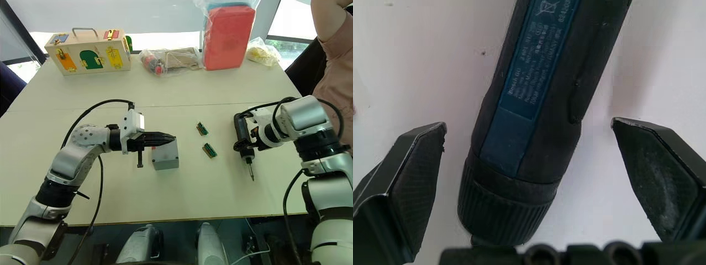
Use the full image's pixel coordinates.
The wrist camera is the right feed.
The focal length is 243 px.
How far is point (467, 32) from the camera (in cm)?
10.3
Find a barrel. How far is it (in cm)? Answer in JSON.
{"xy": [550, 84], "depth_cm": 7.4}
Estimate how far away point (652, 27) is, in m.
0.091
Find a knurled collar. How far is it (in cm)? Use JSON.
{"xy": [506, 211], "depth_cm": 8.7}
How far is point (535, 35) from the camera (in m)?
0.074
